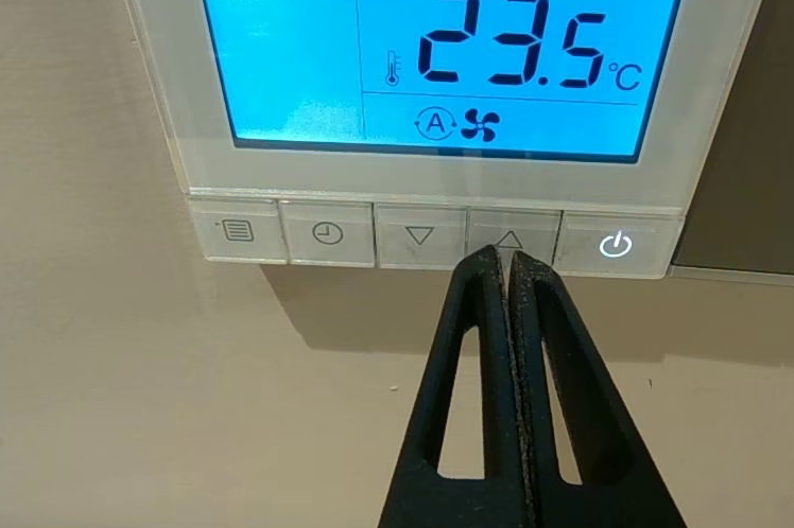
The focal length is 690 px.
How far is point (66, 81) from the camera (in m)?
0.122
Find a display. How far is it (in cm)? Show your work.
Pixel: (441, 29)
Edge pixels: (211, 32), (670, 32)
Span in the image = 670 - 211 = 459 px
Real span ≈ 6.5 cm
Distance from the camera = focal length · real span / span in the image = 690 · 6.5 / 459 = 9.8 cm
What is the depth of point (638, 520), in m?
0.078
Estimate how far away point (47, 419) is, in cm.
20.0
